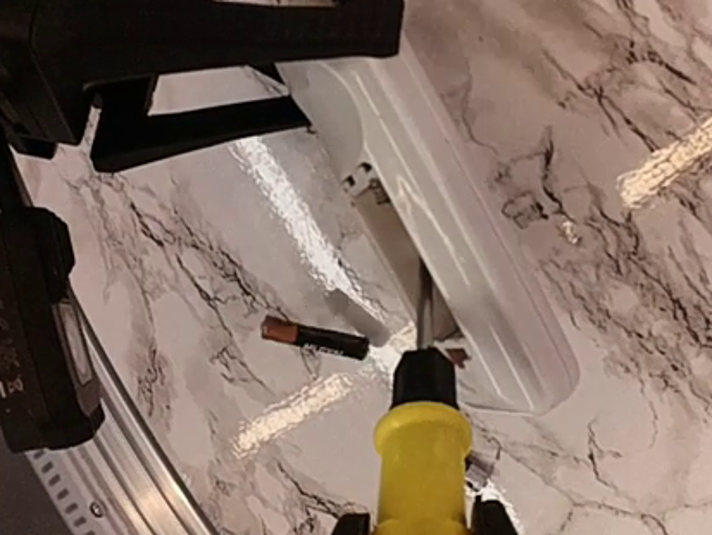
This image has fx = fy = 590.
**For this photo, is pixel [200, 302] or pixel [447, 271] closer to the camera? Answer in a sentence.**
It looks like pixel [447, 271] is nearer.

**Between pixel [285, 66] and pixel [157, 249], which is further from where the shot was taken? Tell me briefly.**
pixel [157, 249]

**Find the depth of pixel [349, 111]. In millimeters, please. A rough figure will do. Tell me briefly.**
Looks like 142mm.

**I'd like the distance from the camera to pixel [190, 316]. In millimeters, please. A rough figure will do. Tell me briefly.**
286mm from the camera.

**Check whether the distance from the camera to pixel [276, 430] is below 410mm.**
Yep.

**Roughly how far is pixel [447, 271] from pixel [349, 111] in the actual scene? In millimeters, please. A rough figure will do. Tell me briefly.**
approx 46mm

